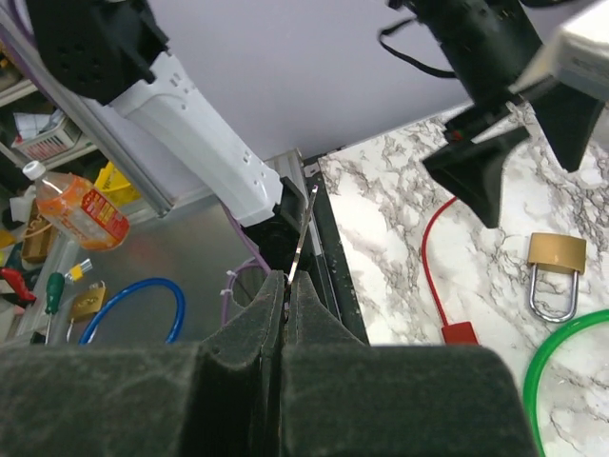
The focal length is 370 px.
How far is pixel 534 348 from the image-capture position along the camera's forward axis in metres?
0.393

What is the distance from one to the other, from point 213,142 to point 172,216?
1.400 ft

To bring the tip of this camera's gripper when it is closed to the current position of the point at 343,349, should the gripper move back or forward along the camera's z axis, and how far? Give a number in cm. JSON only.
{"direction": "back", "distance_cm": 11.4}

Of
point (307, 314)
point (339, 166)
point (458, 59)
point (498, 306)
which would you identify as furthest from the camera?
point (339, 166)

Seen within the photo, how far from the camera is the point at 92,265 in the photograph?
2.401 ft

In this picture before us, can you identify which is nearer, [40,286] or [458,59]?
[458,59]

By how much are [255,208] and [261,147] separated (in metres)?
0.345

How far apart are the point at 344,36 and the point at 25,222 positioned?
2084 millimetres

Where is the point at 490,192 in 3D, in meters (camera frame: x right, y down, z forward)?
(0.144, -0.030, 0.291)

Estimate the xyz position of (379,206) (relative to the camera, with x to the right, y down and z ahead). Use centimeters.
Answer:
(11.4, -3.9, 59.2)

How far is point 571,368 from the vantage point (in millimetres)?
370

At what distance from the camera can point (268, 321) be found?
93mm

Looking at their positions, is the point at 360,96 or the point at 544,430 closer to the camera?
the point at 544,430

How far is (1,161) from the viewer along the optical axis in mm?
2120

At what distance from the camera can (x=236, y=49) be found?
0.600m

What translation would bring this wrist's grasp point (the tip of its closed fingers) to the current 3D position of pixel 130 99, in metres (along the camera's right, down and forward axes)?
(-0.145, -0.132, 0.168)

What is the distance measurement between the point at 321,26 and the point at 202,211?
0.393 meters

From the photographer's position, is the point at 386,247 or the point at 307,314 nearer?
the point at 307,314

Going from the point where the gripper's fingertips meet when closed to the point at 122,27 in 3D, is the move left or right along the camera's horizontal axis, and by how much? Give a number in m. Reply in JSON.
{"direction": "left", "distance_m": 0.139}

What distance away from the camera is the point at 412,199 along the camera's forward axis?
22.81 inches

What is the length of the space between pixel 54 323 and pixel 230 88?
51.9 cm

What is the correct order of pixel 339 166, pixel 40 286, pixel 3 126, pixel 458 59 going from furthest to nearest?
pixel 3 126, pixel 40 286, pixel 339 166, pixel 458 59

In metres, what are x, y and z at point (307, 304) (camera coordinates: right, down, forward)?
(0.000, 0.021, 0.105)

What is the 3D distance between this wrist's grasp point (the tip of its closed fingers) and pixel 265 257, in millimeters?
340

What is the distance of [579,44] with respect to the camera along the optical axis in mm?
193

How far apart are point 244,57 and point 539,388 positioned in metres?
0.606

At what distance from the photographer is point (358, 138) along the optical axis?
0.761m
